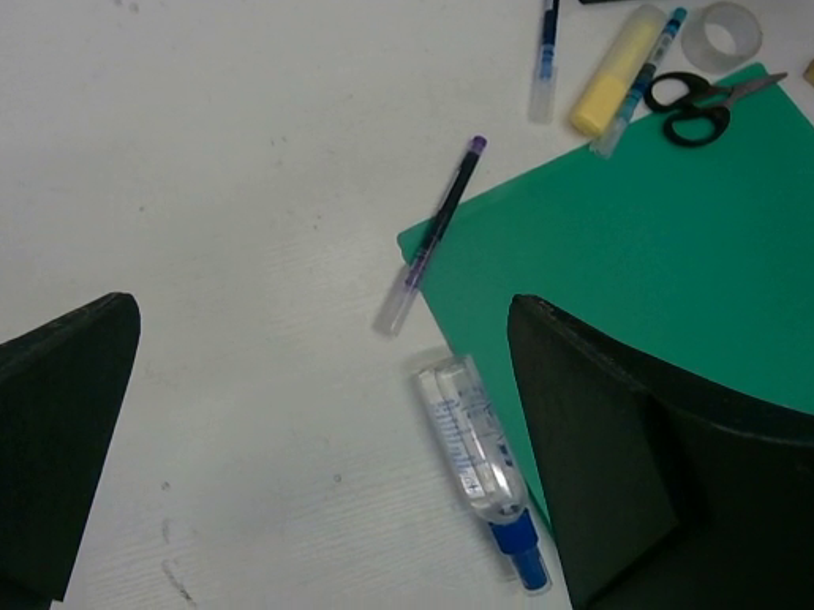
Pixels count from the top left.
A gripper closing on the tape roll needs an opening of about 2 inches.
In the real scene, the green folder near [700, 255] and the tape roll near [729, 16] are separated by 7 inches, point to point.
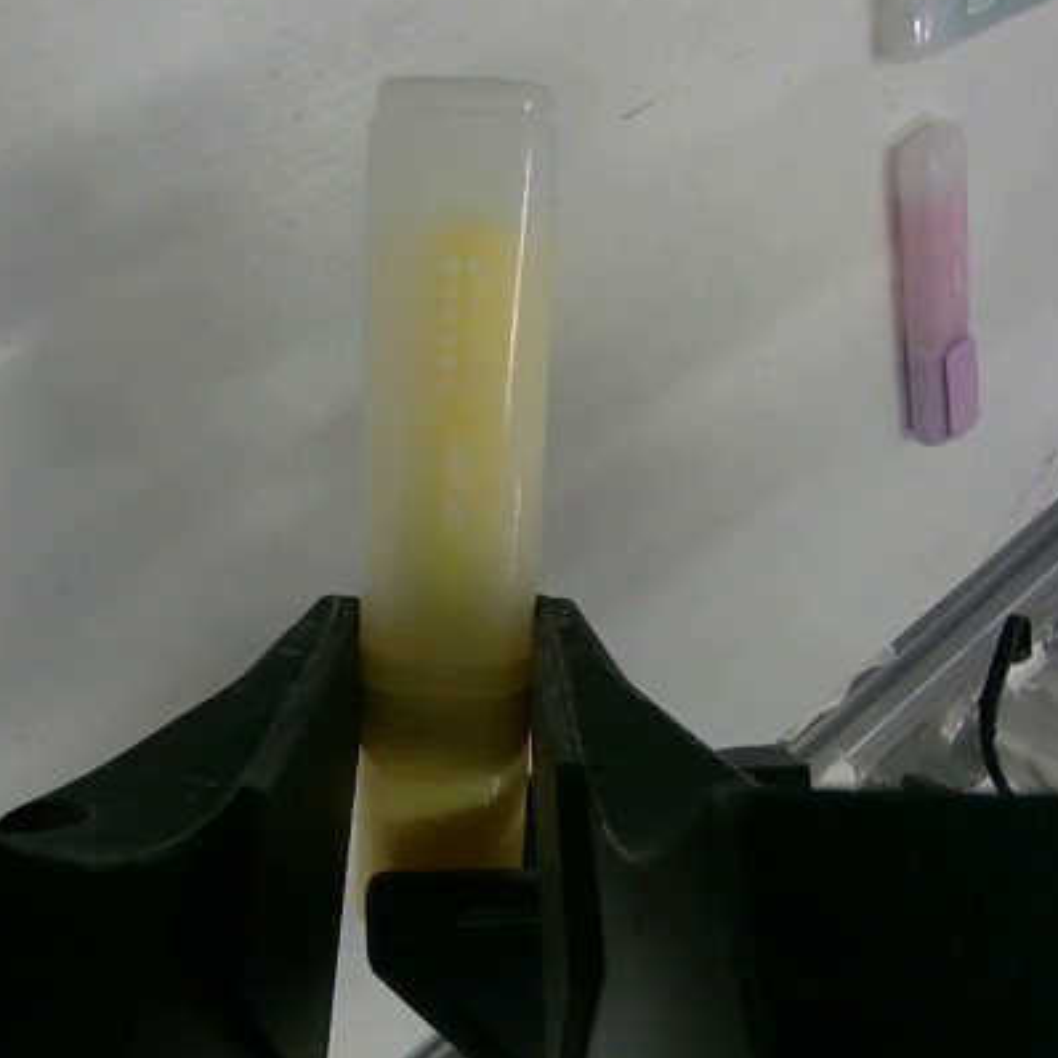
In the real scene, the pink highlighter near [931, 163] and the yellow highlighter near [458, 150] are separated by 10 inches, point to point.
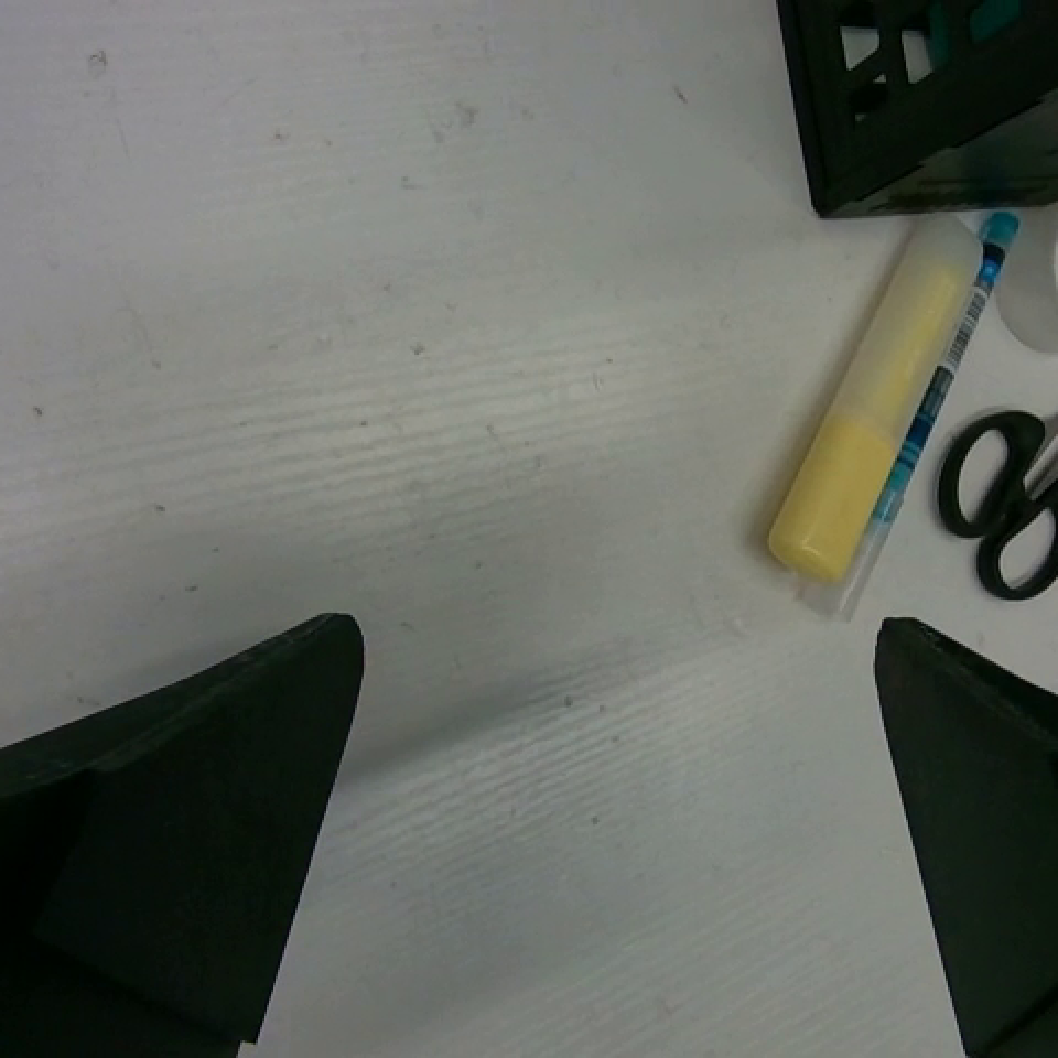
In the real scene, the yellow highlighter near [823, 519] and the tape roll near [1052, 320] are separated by 4 inches, point to point.
